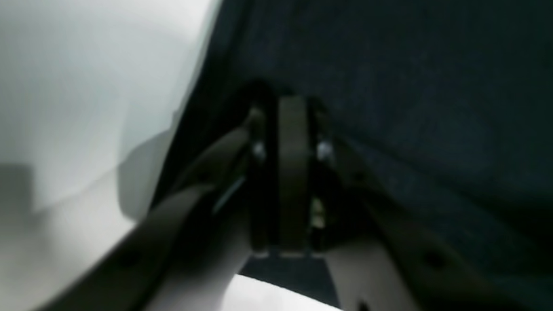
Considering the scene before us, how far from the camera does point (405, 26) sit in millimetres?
173

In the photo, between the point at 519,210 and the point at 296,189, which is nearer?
the point at 296,189

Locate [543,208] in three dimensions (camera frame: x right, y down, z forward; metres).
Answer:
(0.132, 0.026, 0.182)

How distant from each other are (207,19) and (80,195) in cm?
9.4

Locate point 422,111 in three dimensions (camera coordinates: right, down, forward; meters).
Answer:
(0.069, -0.021, 0.173)

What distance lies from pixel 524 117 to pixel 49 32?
0.745 ft

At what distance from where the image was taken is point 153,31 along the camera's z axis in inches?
6.41

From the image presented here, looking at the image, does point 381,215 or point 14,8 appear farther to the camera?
point 14,8

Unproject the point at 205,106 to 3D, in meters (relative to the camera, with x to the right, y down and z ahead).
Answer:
(-0.032, -0.022, 0.165)

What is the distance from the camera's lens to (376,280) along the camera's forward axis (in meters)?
0.07

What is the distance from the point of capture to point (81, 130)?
15.8cm

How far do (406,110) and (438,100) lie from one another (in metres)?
0.02

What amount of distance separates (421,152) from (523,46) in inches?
3.27

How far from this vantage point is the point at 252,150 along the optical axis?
0.10 m

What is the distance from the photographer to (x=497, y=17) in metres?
0.18

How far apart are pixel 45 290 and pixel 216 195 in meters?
0.12

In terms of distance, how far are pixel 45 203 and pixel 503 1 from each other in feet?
0.78

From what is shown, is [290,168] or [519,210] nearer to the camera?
[290,168]

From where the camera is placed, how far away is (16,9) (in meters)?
0.15

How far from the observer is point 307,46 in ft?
0.53

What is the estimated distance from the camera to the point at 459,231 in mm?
177
